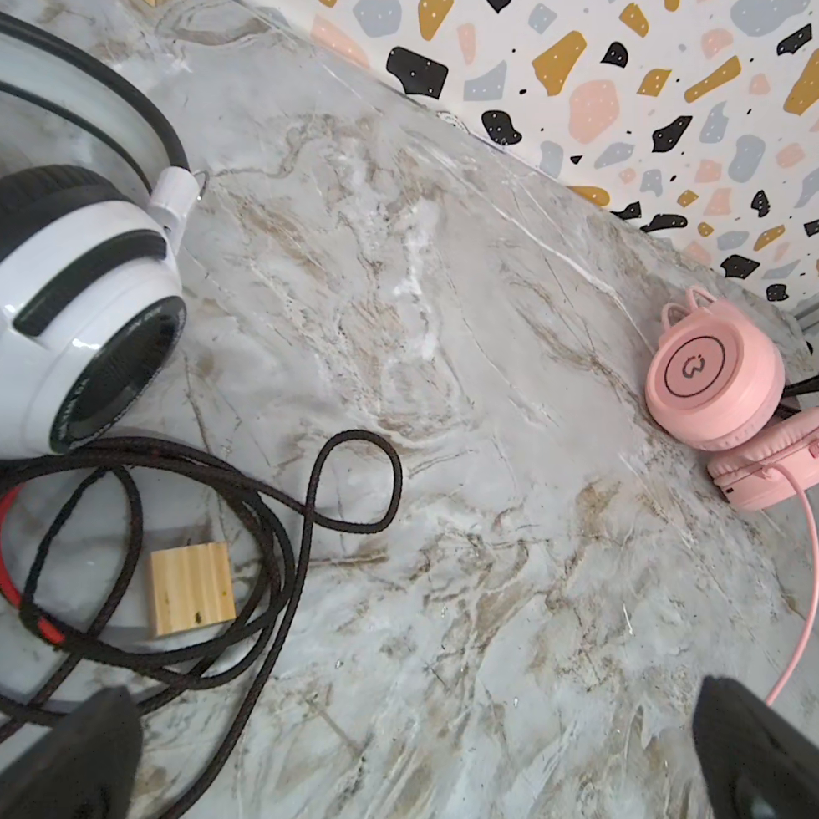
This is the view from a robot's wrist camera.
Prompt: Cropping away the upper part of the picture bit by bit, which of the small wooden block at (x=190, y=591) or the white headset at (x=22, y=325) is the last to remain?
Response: the small wooden block

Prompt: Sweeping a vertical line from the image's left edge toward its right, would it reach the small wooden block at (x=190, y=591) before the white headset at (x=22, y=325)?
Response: no

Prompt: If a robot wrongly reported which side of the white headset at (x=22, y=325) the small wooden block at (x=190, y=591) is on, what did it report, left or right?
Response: left

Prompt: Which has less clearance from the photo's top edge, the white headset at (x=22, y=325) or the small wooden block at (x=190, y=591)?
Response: the white headset

